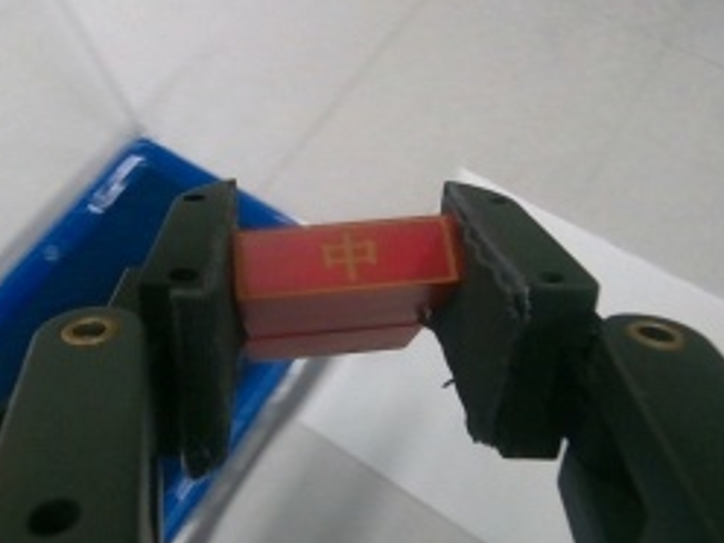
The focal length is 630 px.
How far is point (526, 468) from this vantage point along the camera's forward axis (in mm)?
177

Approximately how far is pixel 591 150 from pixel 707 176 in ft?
0.134

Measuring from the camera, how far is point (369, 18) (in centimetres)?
25.7

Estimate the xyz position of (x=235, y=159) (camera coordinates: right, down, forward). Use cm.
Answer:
(-4.4, -3.9, 21.6)

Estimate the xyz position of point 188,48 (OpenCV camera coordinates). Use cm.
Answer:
(-6.7, -8.6, 23.9)

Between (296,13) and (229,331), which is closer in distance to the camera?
(229,331)

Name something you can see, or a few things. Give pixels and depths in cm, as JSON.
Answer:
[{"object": "blue tray", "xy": [56, 287], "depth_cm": 17.0}, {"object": "red block", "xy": [343, 270], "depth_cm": 9.9}]

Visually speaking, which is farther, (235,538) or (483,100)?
(483,100)

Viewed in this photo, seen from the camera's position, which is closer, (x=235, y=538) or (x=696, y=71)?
(x=235, y=538)

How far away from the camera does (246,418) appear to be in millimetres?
159

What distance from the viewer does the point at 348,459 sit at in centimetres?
17.2

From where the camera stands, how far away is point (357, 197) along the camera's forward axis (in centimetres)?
21.4

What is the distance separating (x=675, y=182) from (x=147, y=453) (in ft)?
0.729

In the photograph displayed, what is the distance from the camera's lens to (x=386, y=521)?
0.165 m

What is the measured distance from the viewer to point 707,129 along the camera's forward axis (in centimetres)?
24.8

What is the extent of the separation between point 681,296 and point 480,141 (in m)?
0.083

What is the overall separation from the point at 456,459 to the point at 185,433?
110mm

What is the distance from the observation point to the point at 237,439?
156mm
